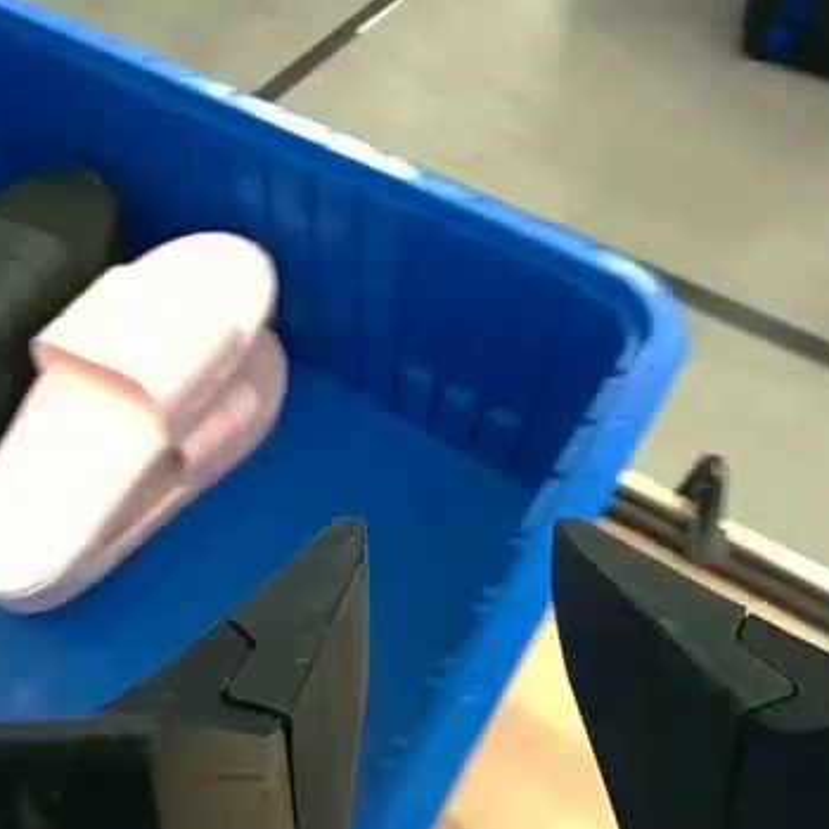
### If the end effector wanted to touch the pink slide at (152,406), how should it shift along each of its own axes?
0.152 m to the left, 0.092 m down and 0.312 m forward

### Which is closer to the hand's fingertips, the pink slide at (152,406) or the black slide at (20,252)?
pink slide

